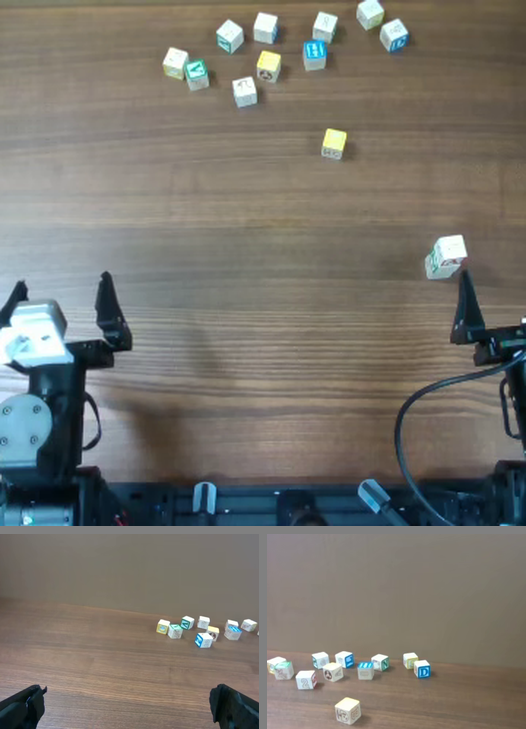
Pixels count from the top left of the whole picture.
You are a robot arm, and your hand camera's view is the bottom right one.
**Question:** teleop here, will the toy block at (347, 710) fit between the pads at 1.7cm open?
**Answer:** No.

**Question:** what is distance of the toy block at (347, 710) to the camera
**Answer:** 38.9cm.

